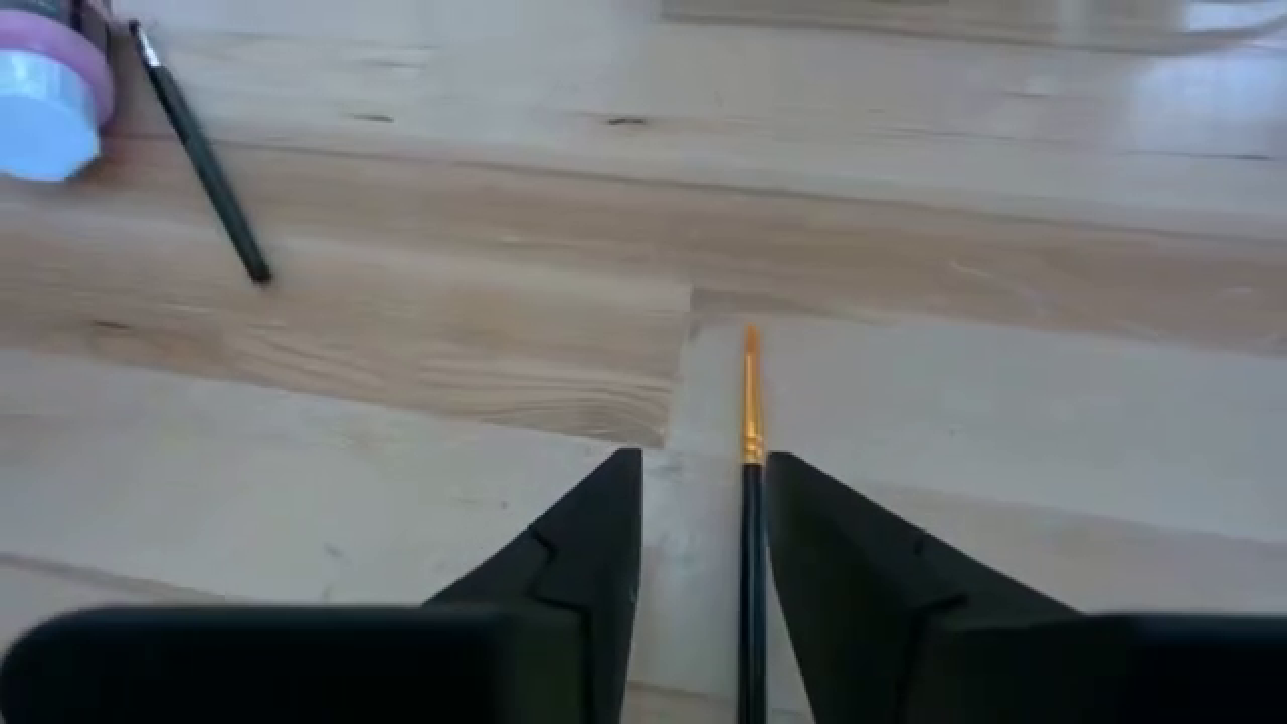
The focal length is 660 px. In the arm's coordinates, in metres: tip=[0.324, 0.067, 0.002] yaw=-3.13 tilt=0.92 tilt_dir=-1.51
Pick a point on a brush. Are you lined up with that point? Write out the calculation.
Brush: pixel (751, 501)
Where the gripper would land, going straight down: (706, 516)
Error right in the picture ≈ 0.009 m
Error up in the picture ≈ 0.003 m
Picture right, in the arm's axes = (cos(yaw), sin(yaw)) = (cos(-3.13), sin(-3.13)) = (-1.000, -0.012)
Picture up, in the arm's axes = (-sin(yaw), cos(yaw)) = (0.012, -1.000)
Move = error right * picture right + error up * picture up = 0.009 * (-1.000, -0.012) + 0.003 * (0.012, -1.000) = (-0.009, -0.003) m
Target = tip + move = (0.324, 0.067) + (-0.009, -0.003) = (0.315, 0.064) m
Length of the move = sqrt((-0.009)^2 + (-0.003)^2) = 0.009 m
Lined up (within 0.02 m)? 0.009 < 0.02, so yes
